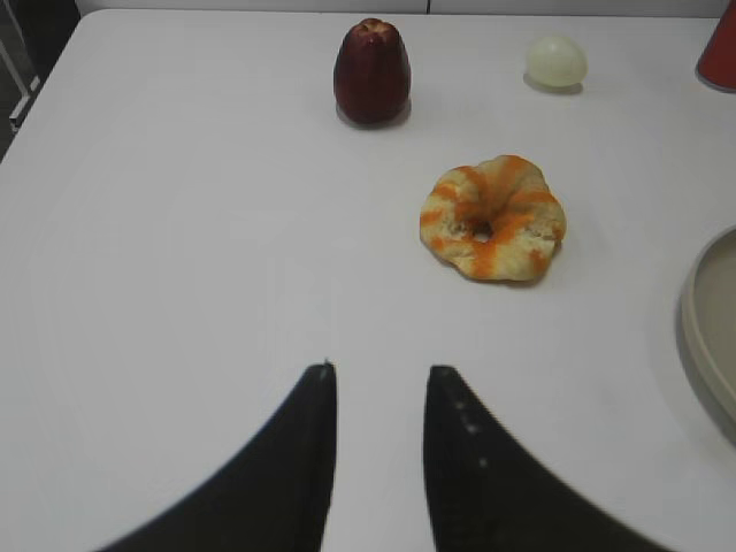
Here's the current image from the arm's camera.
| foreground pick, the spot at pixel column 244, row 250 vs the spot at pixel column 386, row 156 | spot at pixel column 244, row 250 |
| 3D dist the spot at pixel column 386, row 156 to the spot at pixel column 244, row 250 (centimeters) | 14.9 |
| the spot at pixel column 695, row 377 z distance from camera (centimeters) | 35.8 |
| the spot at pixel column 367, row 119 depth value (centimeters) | 48.3 |
